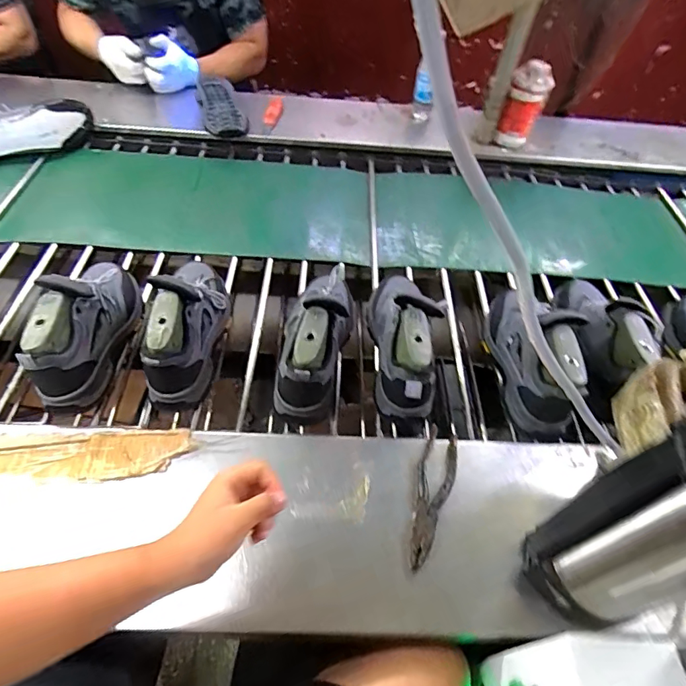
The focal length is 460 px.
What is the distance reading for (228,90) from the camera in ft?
4.335

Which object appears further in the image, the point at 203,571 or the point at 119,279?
the point at 119,279

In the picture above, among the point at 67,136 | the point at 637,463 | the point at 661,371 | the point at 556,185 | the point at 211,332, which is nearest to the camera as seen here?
the point at 637,463

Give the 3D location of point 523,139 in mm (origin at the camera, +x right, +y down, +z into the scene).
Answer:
(506, -571, 1298)

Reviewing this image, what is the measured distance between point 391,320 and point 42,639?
0.556m

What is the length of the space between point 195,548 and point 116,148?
1.115 meters

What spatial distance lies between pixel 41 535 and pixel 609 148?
1.630 meters

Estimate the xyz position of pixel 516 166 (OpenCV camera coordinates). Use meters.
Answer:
(0.484, -0.493, 1.287)

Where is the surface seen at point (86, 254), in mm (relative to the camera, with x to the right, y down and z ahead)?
(-527, -183, 950)

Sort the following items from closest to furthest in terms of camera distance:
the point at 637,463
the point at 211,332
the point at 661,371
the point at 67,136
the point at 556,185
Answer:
the point at 637,463
the point at 661,371
the point at 211,332
the point at 67,136
the point at 556,185

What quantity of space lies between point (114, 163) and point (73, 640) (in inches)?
45.14

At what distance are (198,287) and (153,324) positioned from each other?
122mm

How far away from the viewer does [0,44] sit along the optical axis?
4.517ft

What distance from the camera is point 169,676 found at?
1.070m

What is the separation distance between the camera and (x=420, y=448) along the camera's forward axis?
2.138 feet

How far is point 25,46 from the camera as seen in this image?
1.388 meters

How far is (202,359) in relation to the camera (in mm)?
706

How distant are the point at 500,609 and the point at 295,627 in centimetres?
24.1

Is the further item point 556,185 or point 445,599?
point 556,185

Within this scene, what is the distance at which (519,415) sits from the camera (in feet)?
2.422

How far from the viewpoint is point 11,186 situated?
1070 millimetres

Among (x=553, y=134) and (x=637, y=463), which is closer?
(x=637, y=463)

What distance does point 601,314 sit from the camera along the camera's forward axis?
2.549ft
